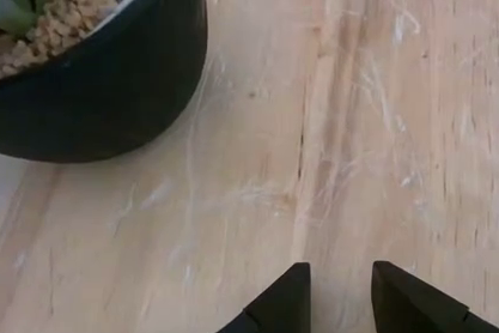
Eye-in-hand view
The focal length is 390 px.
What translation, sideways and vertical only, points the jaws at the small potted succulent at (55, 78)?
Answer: Left: 6.5 cm / up: 5.5 cm
